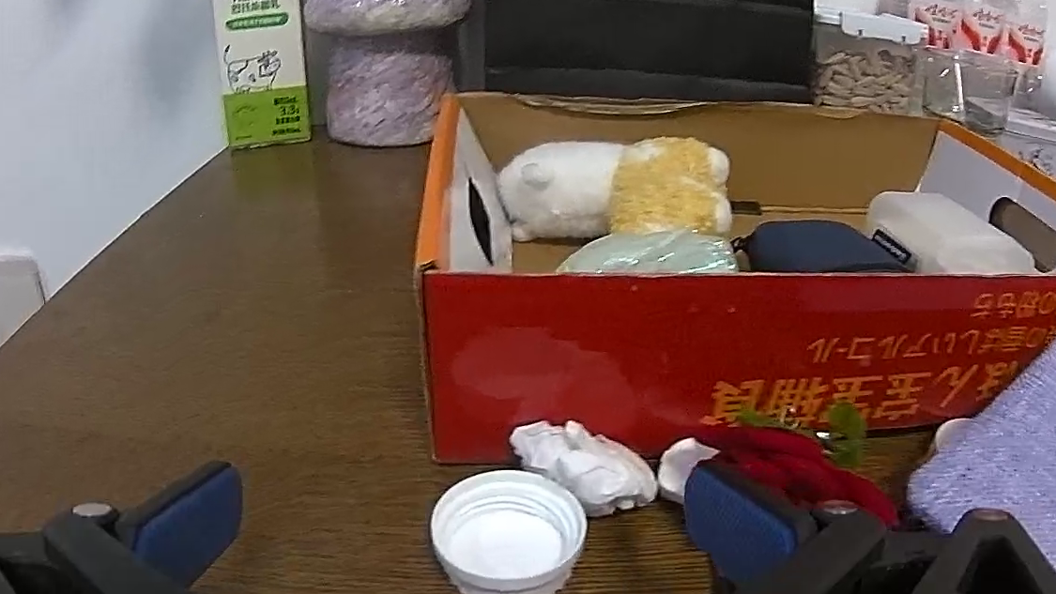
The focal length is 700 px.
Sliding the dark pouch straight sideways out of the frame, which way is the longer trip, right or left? Left
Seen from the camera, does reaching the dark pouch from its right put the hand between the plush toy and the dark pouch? No
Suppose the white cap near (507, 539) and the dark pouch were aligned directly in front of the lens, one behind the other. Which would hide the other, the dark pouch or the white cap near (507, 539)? The white cap
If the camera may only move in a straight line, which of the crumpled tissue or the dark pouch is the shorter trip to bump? The crumpled tissue
